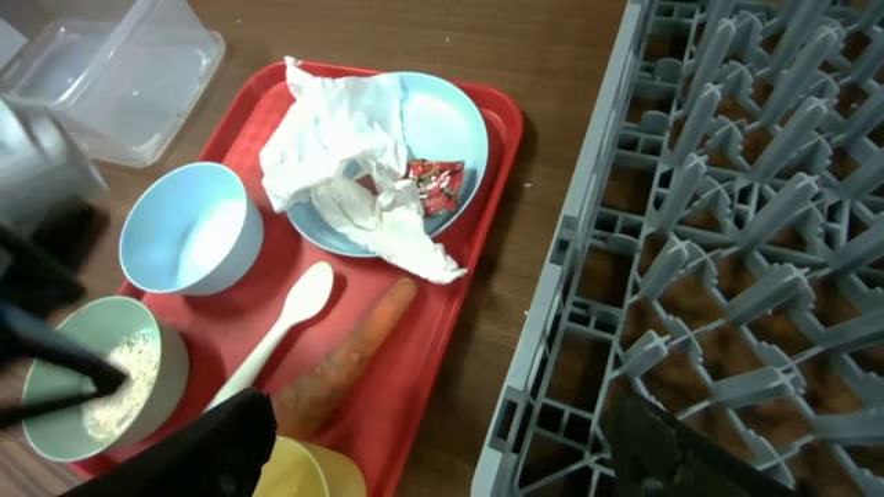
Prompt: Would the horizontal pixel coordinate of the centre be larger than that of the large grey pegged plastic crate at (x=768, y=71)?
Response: No.

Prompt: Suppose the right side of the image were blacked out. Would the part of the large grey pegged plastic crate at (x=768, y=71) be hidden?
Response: Yes.

